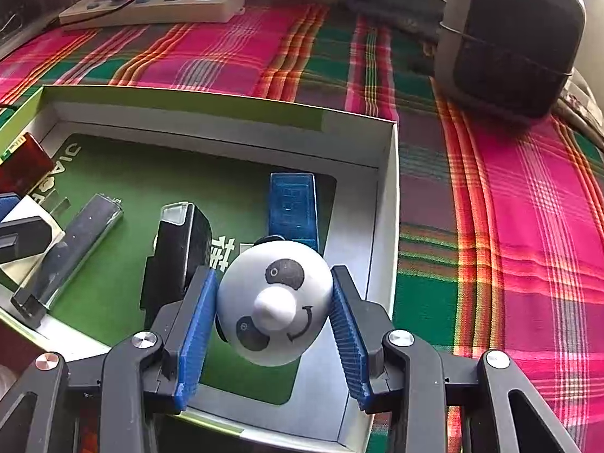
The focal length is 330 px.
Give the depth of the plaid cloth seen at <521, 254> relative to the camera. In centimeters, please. It's about 14.8 centimeters away.
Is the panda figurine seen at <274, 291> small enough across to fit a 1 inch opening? no
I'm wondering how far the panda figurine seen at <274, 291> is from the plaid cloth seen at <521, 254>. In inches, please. approx 5.9 inches
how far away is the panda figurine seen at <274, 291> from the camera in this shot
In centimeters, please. About 10.2 centimeters.
